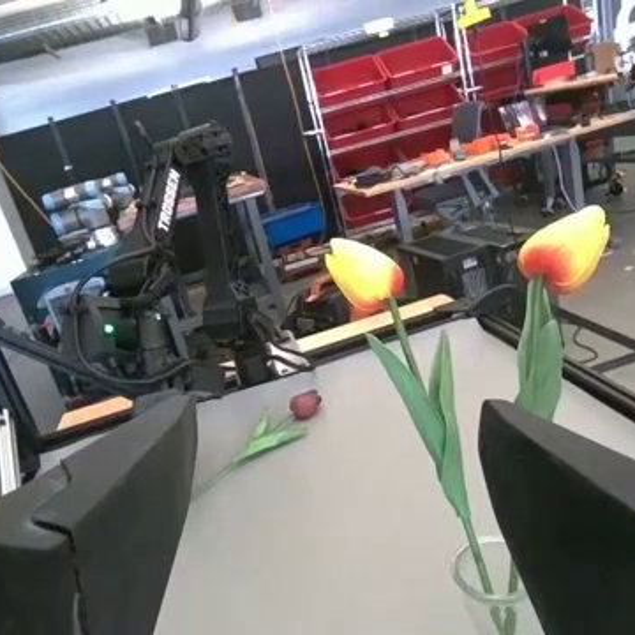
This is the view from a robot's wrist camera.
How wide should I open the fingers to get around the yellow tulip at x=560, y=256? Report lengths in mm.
43 mm
